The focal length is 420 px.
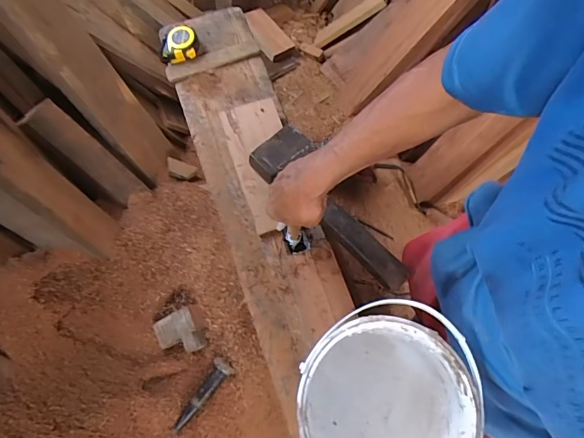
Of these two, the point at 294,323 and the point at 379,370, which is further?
the point at 294,323

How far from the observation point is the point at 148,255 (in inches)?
36.86

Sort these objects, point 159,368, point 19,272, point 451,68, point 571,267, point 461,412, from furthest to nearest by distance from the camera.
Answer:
point 159,368
point 19,272
point 461,412
point 451,68
point 571,267

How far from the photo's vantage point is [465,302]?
486mm

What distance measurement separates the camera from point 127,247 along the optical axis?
91.5 cm

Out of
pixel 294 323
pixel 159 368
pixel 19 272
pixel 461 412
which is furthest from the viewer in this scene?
pixel 159 368

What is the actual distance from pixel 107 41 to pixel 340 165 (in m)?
0.884

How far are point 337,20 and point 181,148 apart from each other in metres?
0.722

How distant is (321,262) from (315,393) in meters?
0.191

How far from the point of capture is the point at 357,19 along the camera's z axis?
1419 millimetres

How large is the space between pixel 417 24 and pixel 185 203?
0.770 metres

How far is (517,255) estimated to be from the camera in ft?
1.106

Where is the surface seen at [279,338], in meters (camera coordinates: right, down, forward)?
(-0.020, 0.190, 0.664)

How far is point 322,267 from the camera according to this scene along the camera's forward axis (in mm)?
651

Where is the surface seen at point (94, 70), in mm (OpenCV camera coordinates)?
(-460, -346, 972)

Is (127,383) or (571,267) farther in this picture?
(127,383)

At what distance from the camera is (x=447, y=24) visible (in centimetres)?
110.3

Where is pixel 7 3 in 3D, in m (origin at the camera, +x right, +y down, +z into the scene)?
(-0.545, -0.414, 0.801)

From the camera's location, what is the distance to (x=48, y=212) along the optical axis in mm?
732

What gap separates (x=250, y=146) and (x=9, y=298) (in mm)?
514

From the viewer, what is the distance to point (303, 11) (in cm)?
154.7

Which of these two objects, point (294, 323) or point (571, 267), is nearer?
point (571, 267)

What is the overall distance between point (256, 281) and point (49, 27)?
2.310ft
